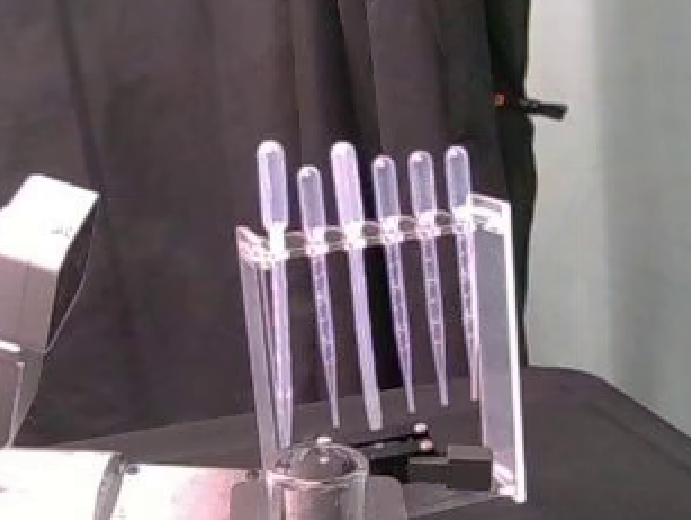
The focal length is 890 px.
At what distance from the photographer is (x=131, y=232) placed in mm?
1191

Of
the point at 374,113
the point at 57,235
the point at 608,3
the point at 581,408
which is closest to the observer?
the point at 57,235

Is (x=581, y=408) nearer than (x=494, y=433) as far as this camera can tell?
No

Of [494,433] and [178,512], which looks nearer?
[178,512]

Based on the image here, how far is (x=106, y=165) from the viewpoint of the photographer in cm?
116.9

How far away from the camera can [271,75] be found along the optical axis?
109.2cm

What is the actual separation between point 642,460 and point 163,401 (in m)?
0.776

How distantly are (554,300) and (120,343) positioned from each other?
0.711 m

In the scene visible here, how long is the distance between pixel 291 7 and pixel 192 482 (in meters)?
0.771

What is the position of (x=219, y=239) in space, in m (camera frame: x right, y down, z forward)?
(-0.172, -0.028, 1.197)

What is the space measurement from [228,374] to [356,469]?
43.57 inches

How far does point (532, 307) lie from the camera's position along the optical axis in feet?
5.226

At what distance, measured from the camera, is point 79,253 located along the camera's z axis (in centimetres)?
28.2

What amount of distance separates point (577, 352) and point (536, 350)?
159 millimetres

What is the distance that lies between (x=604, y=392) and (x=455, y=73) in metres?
0.335

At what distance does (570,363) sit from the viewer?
1.484 metres

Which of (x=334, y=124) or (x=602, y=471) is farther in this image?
(x=334, y=124)

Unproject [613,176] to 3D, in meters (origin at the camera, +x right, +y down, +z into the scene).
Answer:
(0.366, -0.117, 1.252)

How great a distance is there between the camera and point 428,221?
544 mm

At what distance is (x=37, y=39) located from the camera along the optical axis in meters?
1.127

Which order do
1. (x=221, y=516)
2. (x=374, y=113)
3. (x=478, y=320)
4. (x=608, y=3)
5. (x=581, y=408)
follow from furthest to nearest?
(x=608, y=3) → (x=374, y=113) → (x=581, y=408) → (x=478, y=320) → (x=221, y=516)

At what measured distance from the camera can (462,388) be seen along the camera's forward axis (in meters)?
0.778

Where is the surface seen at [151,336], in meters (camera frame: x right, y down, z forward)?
(-0.270, 0.106, 1.225)
